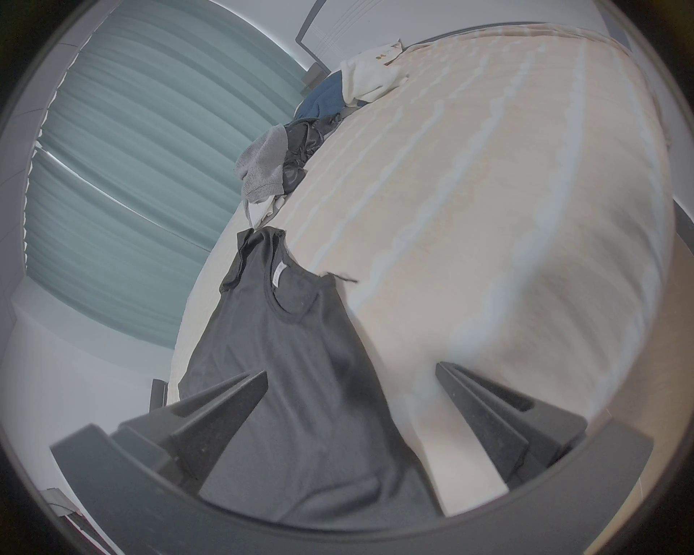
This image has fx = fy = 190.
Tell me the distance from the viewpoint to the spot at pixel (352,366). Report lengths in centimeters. 11.1 centimeters.
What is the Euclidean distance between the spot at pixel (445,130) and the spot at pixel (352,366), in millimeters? 230 millimeters.
